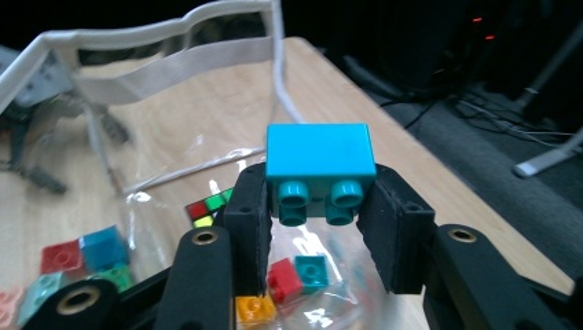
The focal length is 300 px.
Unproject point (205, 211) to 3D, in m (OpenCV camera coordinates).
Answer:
(-0.081, 0.044, 0.282)

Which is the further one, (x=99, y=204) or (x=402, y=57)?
(x=402, y=57)

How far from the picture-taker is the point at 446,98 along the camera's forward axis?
1.712m

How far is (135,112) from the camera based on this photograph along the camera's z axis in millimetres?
446

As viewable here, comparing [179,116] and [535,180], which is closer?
[179,116]

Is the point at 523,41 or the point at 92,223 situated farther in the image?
the point at 523,41

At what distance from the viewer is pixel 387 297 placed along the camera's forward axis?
1.011 feet

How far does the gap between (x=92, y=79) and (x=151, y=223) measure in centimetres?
17.5

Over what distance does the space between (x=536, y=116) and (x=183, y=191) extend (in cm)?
209.0

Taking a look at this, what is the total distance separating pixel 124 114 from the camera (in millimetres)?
440

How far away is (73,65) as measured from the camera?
19.7 cm

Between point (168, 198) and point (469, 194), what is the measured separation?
0.402m

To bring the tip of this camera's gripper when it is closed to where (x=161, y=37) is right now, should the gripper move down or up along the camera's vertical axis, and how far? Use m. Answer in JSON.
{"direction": "up", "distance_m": 0.100}

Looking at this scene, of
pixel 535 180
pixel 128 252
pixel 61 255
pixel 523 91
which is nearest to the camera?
pixel 61 255

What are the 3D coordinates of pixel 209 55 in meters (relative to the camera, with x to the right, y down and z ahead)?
(-0.077, -0.103, 0.282)

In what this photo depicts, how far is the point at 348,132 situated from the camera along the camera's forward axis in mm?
81

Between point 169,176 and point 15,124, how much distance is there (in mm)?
157

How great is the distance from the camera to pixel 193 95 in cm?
48.9

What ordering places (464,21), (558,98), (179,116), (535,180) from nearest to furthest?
(179,116) < (535,180) < (464,21) < (558,98)

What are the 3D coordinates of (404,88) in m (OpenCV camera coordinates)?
(0.637, -0.427, 1.672)

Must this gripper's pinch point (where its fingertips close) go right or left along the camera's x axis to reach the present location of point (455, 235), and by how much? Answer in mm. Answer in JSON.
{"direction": "right", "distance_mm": 28}

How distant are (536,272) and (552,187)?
1.399 meters

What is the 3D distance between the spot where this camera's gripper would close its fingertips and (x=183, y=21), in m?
0.189

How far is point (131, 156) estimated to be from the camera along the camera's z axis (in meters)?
0.391

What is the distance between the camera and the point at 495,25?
5.216 feet

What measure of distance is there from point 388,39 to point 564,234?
1.165 metres

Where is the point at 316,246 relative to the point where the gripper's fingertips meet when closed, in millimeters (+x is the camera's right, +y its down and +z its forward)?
(20, 85, 224)
